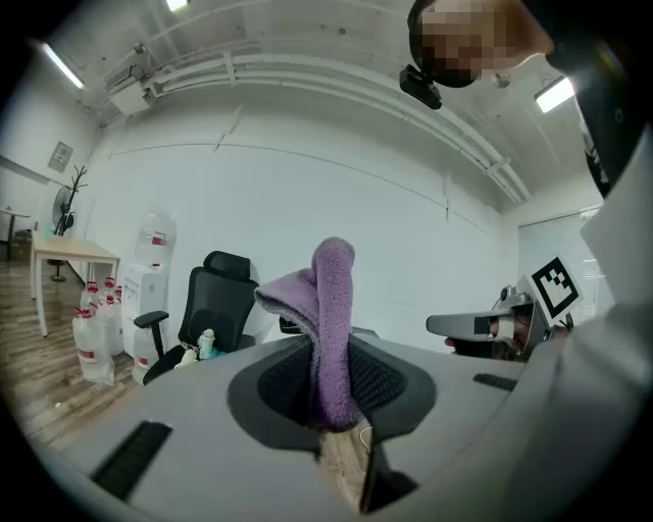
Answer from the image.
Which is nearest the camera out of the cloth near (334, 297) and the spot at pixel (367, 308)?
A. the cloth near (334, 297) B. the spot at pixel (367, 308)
A
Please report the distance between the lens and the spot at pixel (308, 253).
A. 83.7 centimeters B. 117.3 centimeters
B
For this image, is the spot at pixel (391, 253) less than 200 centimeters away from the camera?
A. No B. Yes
B
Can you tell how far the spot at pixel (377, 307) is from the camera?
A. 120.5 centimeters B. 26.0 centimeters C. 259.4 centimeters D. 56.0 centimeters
A
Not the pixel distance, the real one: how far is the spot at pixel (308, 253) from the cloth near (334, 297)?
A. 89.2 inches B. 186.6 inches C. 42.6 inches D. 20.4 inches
C
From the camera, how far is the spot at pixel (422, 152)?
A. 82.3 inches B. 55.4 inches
B
